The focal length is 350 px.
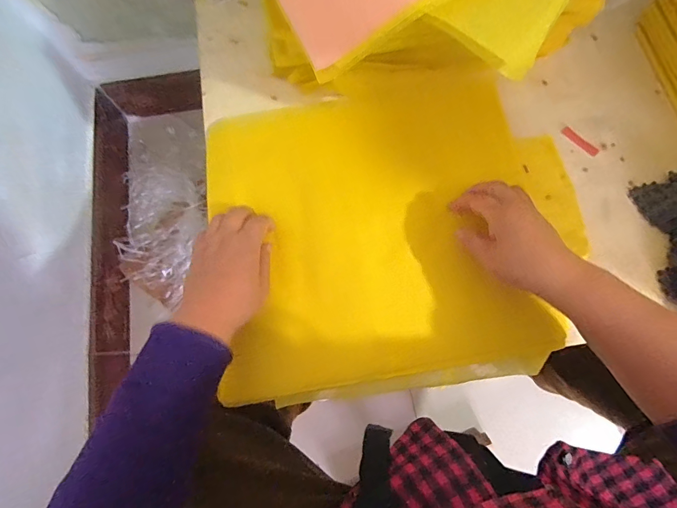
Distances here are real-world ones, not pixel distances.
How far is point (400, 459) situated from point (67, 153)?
815mm

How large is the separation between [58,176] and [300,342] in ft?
2.068

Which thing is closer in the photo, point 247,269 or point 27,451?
point 247,269

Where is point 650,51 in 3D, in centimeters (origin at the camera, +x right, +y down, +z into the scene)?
(39.9, -25.8, 44.8)

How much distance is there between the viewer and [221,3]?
498 mm

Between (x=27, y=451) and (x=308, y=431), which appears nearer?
(x=27, y=451)

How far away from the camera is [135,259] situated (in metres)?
0.819

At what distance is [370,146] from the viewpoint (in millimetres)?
414

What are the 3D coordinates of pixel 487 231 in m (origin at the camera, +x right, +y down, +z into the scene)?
(0.140, -0.022, 0.330)

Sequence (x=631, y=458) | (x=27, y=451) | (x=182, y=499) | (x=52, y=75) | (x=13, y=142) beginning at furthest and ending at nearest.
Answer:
(x=52, y=75)
(x=13, y=142)
(x=27, y=451)
(x=631, y=458)
(x=182, y=499)

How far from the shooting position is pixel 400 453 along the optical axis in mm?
341

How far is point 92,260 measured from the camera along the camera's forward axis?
710mm

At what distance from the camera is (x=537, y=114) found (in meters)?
0.440

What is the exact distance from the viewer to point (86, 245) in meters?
0.704

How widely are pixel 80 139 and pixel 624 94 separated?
0.965 metres

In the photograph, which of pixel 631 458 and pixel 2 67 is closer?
pixel 631 458

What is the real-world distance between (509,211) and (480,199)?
3.5 cm

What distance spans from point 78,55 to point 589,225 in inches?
39.32

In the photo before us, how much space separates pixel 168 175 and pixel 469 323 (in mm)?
808

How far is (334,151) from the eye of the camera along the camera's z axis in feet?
1.359

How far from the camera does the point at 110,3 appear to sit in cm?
67.0

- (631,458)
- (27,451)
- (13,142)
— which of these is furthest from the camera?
(13,142)

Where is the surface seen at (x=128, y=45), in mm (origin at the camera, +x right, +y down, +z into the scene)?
(-462, -459, 772)
